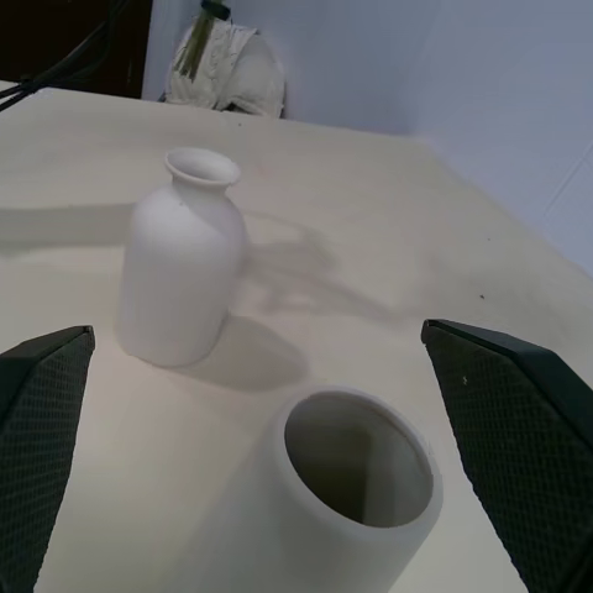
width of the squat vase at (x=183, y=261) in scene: 7.0 cm
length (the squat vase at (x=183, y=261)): 14.4 cm
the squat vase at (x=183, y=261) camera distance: 28.5 cm
